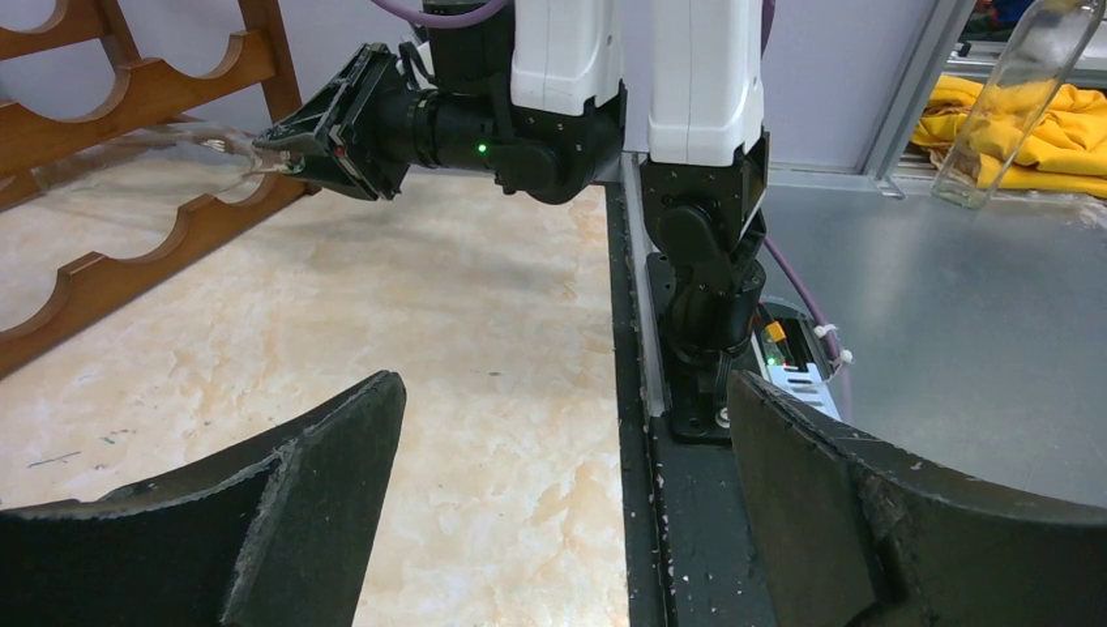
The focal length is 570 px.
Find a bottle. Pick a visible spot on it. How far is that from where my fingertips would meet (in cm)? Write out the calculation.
Where the fingertips would meet: at (562, 387), depth ≈ 14.9 cm
Bottle: at (1059, 26), depth ≈ 53.0 cm
Forward = object depth - fingertip depth = 53.0 - 14.9 = 38.1 cm
Right of the fingertips ≈ 47.1 cm
Down from the fingertips ≈ -29.1 cm
Total distance = sqrt(forward^2 + right^2 + down^2) = sqrt(38.1^2 + 47.1^2 + (-29.1)^2) = 67.2 cm
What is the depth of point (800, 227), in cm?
57.3
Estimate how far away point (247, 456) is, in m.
0.091
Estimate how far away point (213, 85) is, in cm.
43.4
